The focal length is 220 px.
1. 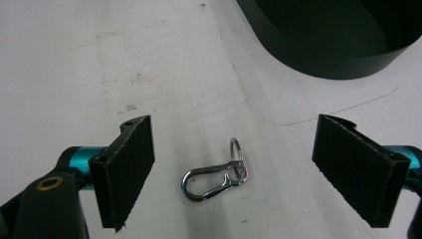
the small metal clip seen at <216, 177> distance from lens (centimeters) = 16
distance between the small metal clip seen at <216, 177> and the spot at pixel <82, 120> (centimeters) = 12
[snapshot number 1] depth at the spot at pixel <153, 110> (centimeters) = 19
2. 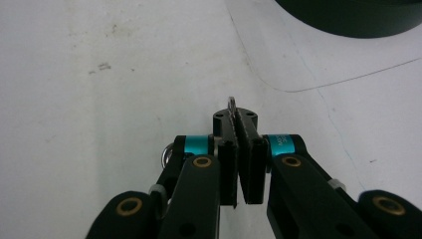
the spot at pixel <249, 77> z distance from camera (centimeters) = 15
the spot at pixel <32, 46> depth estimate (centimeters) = 16
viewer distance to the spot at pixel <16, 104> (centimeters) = 15
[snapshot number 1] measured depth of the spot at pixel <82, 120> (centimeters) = 18
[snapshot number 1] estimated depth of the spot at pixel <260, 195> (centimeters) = 15
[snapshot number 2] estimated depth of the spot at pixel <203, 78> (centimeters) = 15
